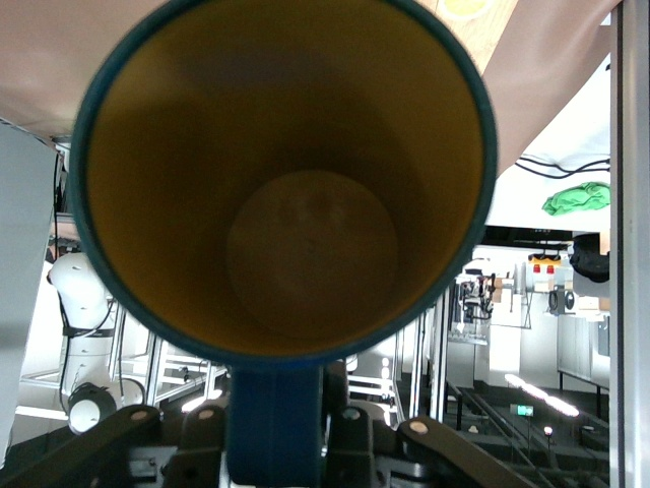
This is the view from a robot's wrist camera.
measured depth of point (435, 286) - 77 mm
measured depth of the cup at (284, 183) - 155 mm
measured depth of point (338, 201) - 154 mm
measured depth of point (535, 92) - 611 mm
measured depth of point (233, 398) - 92 mm
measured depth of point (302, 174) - 156 mm
